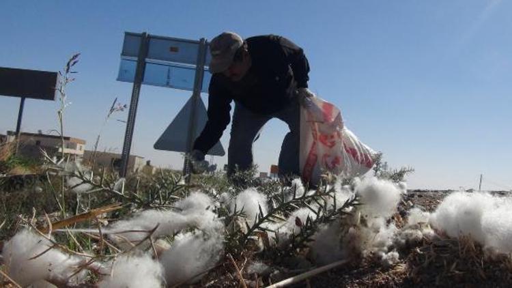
Q: Estimate the physical length of the dark jacket near (x=255, y=85) from the picture.
A: Physically, the dark jacket near (x=255, y=85) is about 2.7 ft in length.
Q: What's the distance from my viewpoint to the dark jacket near (x=255, y=85)?
A: From the viewpoint of this photo, the dark jacket near (x=255, y=85) is 14.2 ft away.
Q: How far away from the viewer does the gray baseball cap near (x=224, y=50) sit?
A: The range from the camera to the gray baseball cap near (x=224, y=50) is 13.7 ft.
Q: How far does the gray baseball cap near (x=224, y=50) extend at its longest?
A: Lengthwise, the gray baseball cap near (x=224, y=50) comes in at around 0.8 ft.
Q: Test: the dark jacket near (x=255, y=85) width greater than 0.9 ft? (Y/N)
A: Y
Q: narrower than 0.8 ft, the gray baseball cap near (x=224, y=50)? (Y/N)
A: Y
